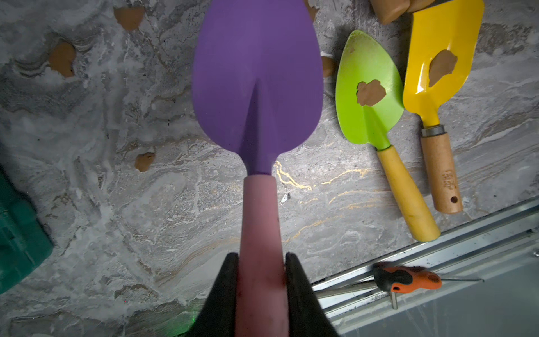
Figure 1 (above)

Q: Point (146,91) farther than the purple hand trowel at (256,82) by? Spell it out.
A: eight centimetres
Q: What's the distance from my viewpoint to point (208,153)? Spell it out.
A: twenty centimetres
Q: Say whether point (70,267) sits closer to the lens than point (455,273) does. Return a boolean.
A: true
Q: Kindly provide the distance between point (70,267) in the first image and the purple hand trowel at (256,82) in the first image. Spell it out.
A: thirty centimetres
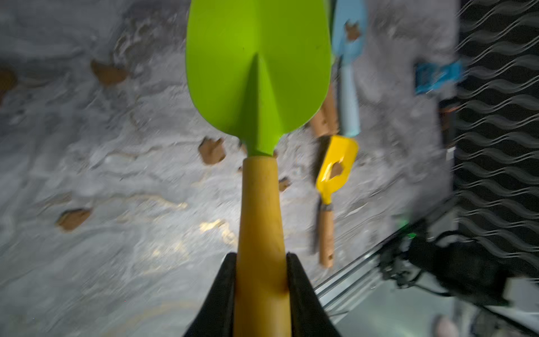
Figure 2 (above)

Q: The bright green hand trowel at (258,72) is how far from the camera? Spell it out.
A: nine centimetres
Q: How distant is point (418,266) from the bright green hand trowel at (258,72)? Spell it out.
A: fifty-three centimetres
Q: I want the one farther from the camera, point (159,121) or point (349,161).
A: point (349,161)
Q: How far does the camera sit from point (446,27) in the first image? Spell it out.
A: seventeen centimetres
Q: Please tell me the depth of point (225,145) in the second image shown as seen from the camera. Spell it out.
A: twenty-three centimetres
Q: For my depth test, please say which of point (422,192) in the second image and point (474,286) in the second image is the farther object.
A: point (422,192) in the second image
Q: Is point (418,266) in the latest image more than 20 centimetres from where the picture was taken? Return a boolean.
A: true
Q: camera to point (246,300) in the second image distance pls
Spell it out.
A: seven centimetres
